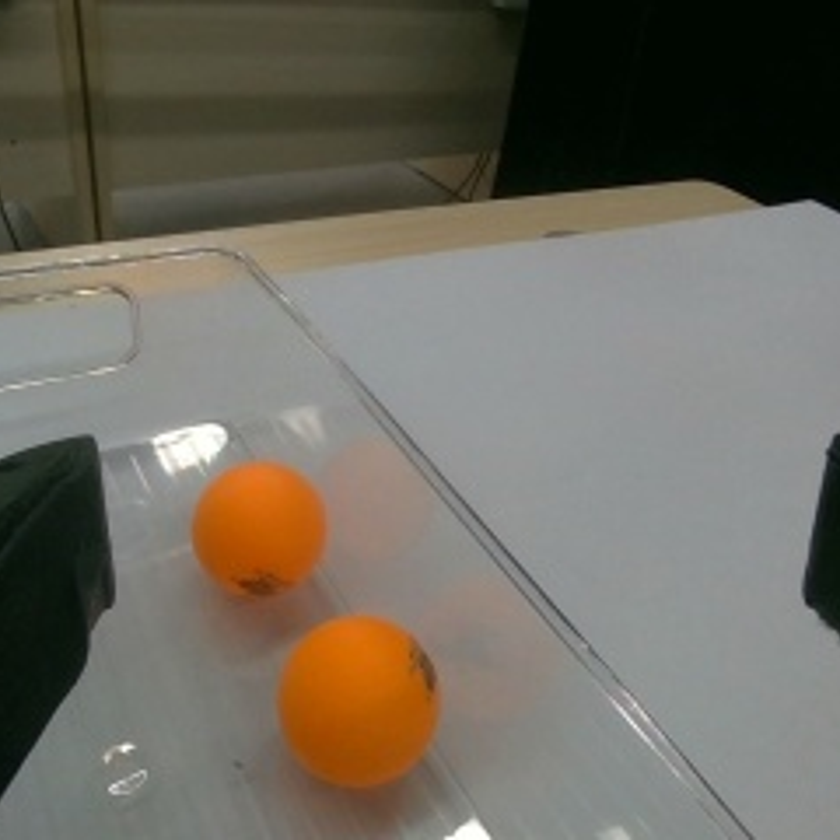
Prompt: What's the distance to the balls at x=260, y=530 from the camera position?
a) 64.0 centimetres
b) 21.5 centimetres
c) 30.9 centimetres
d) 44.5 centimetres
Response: b

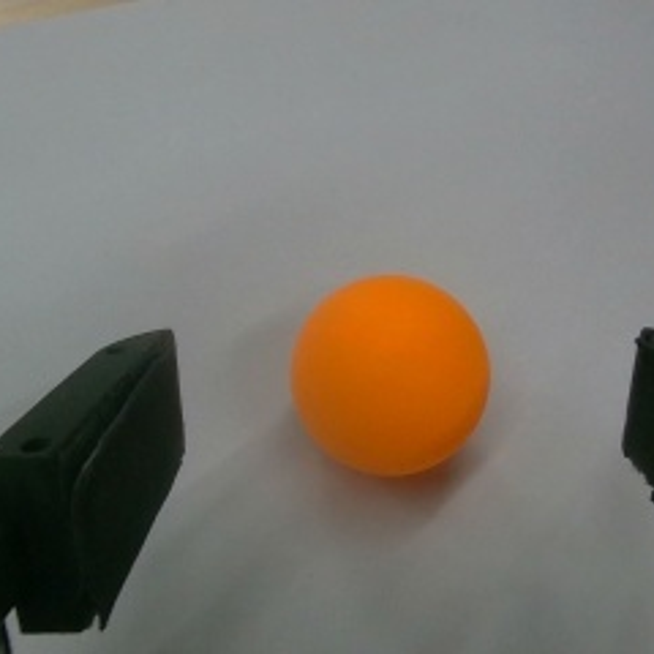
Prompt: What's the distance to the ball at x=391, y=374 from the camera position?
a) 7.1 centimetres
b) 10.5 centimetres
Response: b

